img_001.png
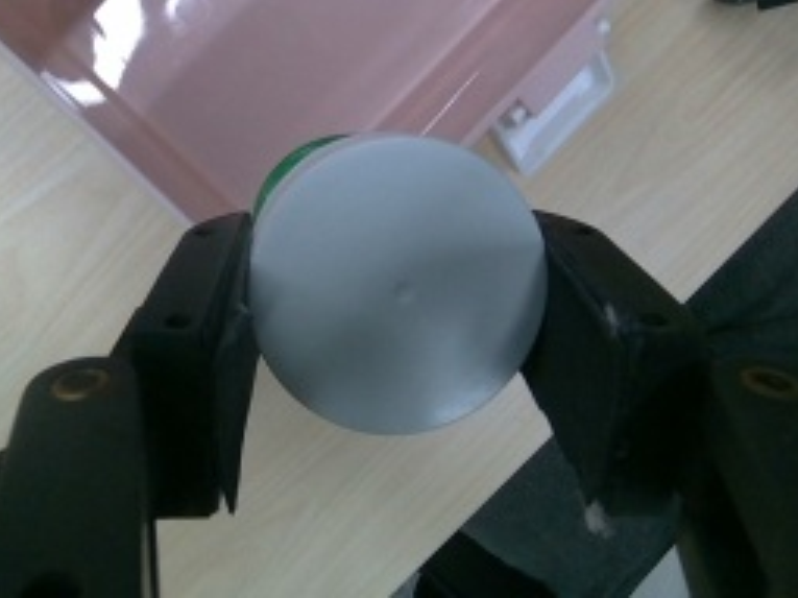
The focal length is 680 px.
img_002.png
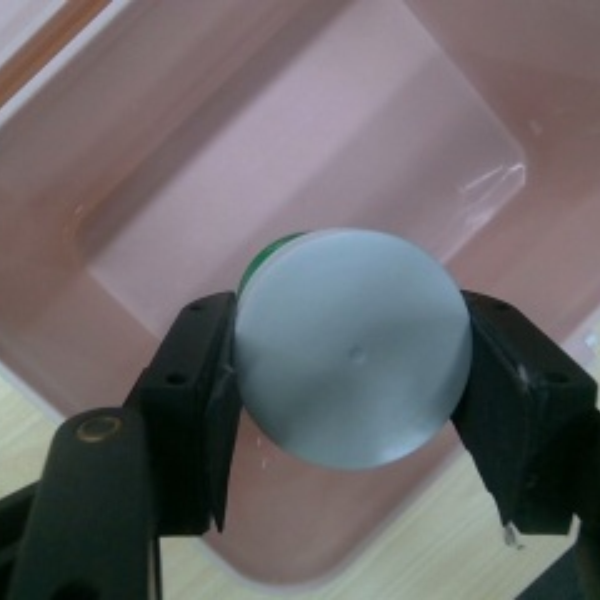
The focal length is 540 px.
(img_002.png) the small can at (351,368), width Approximately 0.039 meters.
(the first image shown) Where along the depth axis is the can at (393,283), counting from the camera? Approximately 0.089 meters.
